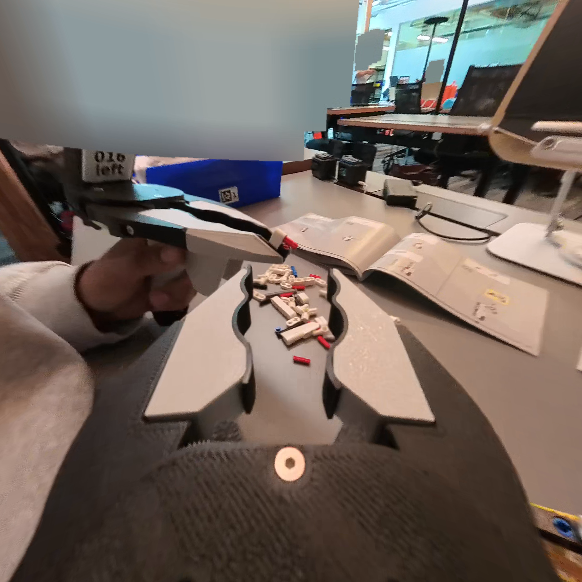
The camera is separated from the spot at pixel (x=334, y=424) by 182 mm.
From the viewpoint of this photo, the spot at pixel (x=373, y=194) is 599 mm away.
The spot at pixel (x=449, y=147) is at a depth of 1527 mm.
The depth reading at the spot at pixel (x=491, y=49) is 4051 mm.
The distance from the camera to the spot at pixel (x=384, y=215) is 490 mm.
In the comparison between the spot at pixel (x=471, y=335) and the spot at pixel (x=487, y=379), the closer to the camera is the spot at pixel (x=487, y=379).
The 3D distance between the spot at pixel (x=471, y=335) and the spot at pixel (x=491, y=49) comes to 6312 mm.
